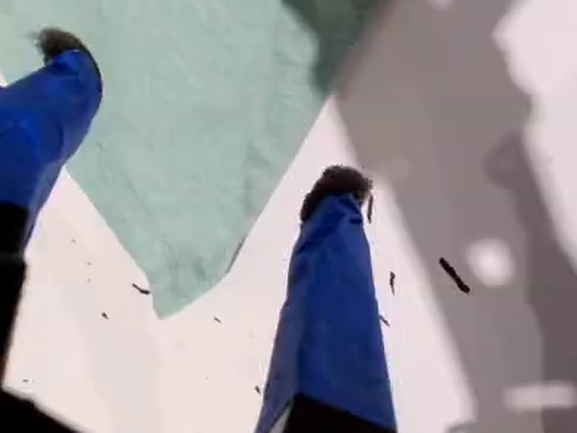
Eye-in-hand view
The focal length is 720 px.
(1) Relative to the camera, is pixel column 565, row 116 nearer than pixel column 276, row 242?
Solution: Yes
(2) In this picture, how far from the camera is pixel column 555, row 169? (in centimetres) Number only.
Solution: 24.4
(3) How far off is pixel column 205, row 157 from whoever took this picture? (in centimetres) Number only.
Solution: 31.0
(4) Straight-line distance, pixel column 555, row 169 to pixel column 512, row 282? (in centimetres) Number only.
Solution: 4.4
(5) What is the distance between the camera and pixel column 512, row 282? (in centimetres) Number only.
Solution: 26.2
(6) I'd like to know the distance between pixel column 276, row 242 and pixel column 410, row 292. (in centimetres) Number only.
Solution: 6.1
(7) Quick one: pixel column 410, row 292 or pixel column 128, row 381, which is farther out from the camera?
Solution: pixel column 128, row 381
